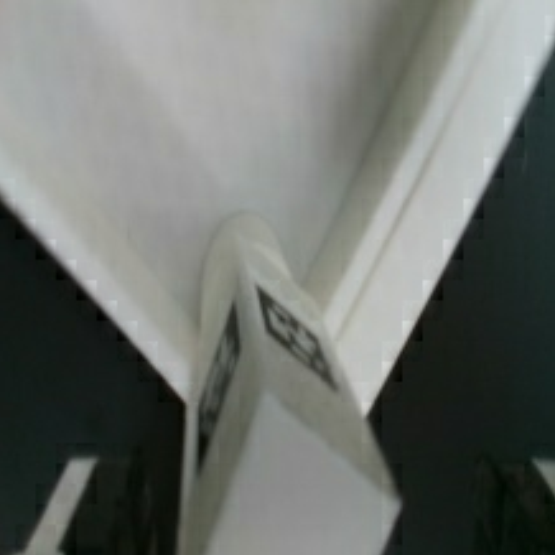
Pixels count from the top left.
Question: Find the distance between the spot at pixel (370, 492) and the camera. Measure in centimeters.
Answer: The camera is 7.2 centimeters from the spot at pixel (370, 492).

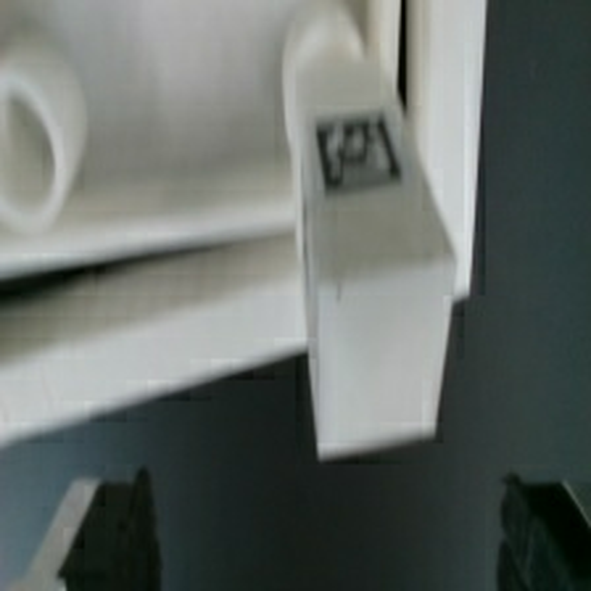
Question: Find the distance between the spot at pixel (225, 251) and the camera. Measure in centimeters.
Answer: The camera is 18.7 centimeters from the spot at pixel (225, 251).

